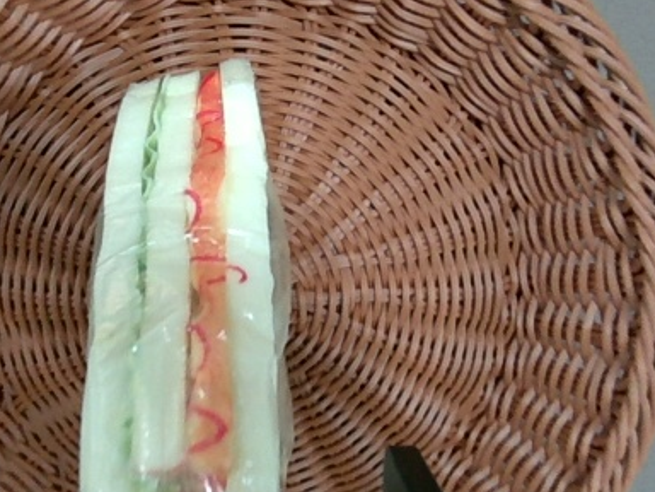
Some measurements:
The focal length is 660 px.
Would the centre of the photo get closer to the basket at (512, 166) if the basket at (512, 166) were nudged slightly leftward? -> yes
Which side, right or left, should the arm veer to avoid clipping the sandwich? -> right
